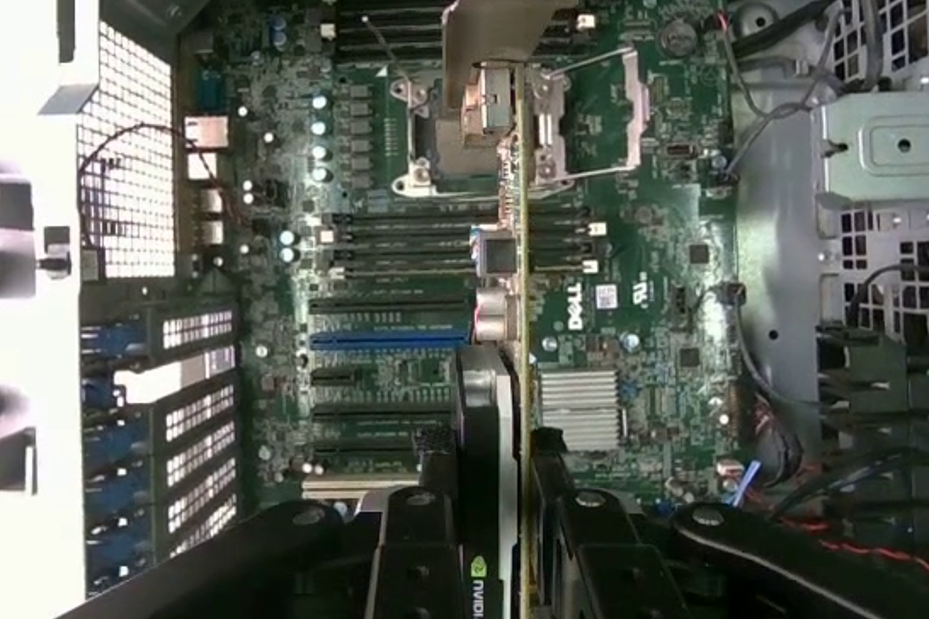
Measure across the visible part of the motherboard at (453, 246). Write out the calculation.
Physical span ≈ 29.9 cm
Edges: (207, 254), (734, 237)
Span in the image = √((734 − 207)² + (254 − 237)²) = 527 px
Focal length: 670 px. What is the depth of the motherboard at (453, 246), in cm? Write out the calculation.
Distance = focal length × physical span / span in the image = 670 × 29.9 / 527 = 38.0 cm
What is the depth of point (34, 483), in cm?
36.7
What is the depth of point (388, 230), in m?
0.383
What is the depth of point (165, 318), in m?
0.295
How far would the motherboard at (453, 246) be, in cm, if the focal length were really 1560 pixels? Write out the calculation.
Distance = focal length × physical span / span in the image = 1560 × 29.9 / 527 = 88.5 cm
